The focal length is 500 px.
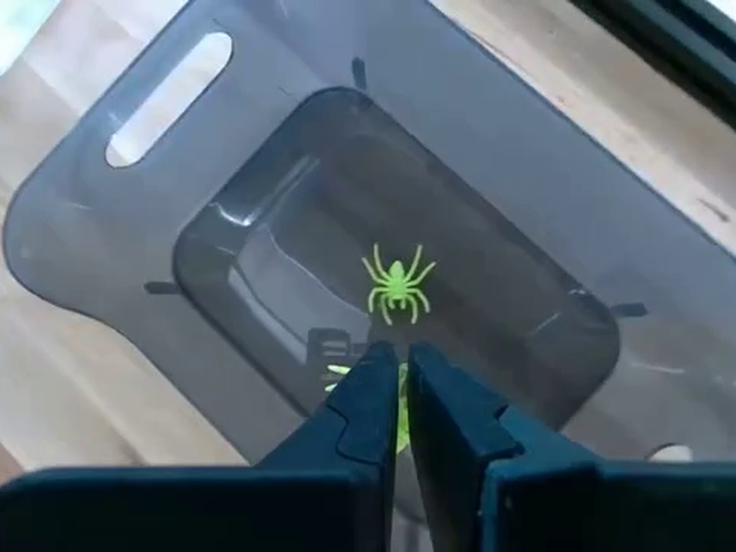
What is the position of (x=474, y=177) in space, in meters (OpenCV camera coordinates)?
(0.045, -0.042, 0.213)

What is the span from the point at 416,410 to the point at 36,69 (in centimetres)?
25.3

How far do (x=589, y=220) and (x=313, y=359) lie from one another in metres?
0.129

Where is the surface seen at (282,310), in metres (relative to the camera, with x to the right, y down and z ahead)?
(-0.037, 0.015, 0.216)

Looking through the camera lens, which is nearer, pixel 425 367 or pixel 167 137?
pixel 425 367

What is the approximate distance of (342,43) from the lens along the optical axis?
0.222m

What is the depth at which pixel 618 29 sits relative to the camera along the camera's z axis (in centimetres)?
21.3

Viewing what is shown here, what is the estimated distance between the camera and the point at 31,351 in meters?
0.225

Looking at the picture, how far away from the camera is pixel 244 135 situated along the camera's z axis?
0.223 m

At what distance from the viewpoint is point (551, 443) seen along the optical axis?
0.063m

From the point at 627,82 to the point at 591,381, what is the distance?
0.418 feet

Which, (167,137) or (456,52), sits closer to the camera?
(456,52)

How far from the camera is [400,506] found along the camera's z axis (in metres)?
0.209

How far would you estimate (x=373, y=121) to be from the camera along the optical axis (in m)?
0.218

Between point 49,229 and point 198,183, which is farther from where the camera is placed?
point 198,183

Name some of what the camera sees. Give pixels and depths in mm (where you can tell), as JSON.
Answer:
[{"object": "bin floor", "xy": [275, 269], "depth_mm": 217}, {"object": "lime-green spider", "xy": [402, 420]}]

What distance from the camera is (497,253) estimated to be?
0.691ft

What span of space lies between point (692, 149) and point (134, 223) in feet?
0.805
